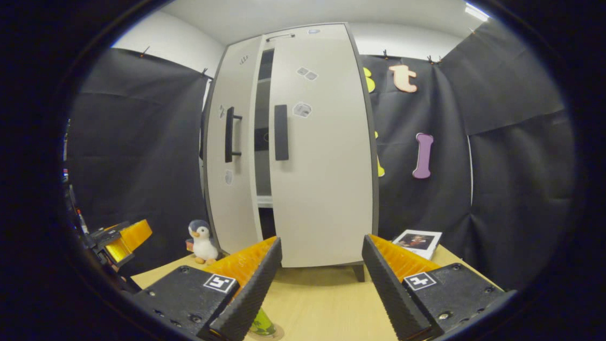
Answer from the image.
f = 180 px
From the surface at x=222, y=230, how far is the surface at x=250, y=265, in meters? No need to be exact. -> 0.49 metres
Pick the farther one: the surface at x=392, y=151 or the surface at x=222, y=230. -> The surface at x=392, y=151
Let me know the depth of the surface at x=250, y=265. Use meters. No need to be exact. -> 0.10 metres
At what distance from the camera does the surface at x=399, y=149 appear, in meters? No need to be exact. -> 0.82 metres
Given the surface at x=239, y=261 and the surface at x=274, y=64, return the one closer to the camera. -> The surface at x=239, y=261
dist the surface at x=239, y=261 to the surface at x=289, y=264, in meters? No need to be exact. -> 0.36 metres
